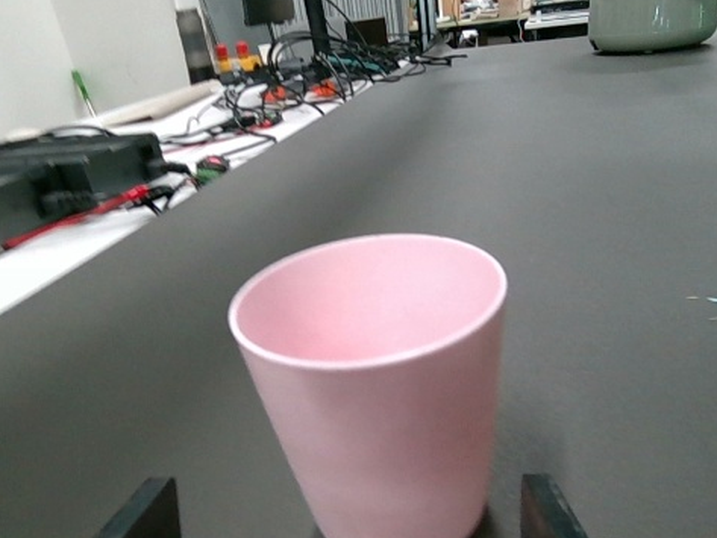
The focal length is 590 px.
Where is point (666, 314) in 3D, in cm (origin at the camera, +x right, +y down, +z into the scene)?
(15.1, 2.2, 27.9)

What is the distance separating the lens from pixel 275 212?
1.709ft

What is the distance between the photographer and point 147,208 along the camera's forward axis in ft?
1.93

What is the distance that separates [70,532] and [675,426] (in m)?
0.22

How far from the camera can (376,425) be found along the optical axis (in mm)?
138

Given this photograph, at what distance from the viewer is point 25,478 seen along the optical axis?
0.24 metres

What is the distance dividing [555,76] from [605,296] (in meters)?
0.82

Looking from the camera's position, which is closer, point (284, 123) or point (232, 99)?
point (284, 123)

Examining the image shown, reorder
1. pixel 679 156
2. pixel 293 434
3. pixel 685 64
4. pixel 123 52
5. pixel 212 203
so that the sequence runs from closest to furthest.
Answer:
pixel 293 434 → pixel 679 156 → pixel 212 203 → pixel 685 64 → pixel 123 52

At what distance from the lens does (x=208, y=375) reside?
0.29m

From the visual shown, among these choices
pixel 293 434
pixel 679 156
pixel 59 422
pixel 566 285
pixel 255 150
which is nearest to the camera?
pixel 293 434

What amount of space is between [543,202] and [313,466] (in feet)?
1.14

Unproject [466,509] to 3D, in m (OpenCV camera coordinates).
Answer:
(0.032, 0.071, 0.168)

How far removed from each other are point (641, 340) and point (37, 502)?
0.858 ft

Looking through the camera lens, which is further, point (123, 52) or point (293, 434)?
point (123, 52)

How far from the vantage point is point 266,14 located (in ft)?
4.08

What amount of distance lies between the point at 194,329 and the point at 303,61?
1147mm

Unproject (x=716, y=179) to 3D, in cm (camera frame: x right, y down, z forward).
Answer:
(27.7, -6.9, 44.0)

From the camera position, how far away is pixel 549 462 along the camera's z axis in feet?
0.67

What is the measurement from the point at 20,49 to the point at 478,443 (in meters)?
2.87

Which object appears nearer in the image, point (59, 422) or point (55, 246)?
point (59, 422)

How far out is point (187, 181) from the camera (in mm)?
647

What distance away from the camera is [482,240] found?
0.40m
